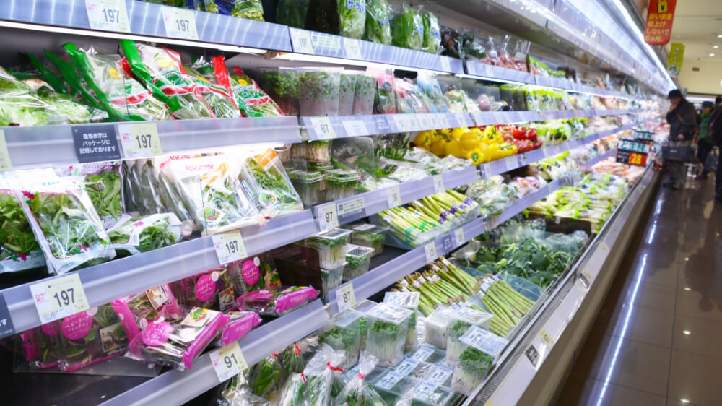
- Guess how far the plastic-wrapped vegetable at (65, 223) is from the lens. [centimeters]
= 108.0
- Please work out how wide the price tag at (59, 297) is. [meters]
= 0.092
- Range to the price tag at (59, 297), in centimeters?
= 99.4
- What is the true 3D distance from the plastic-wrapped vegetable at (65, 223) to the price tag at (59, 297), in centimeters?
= 15.8
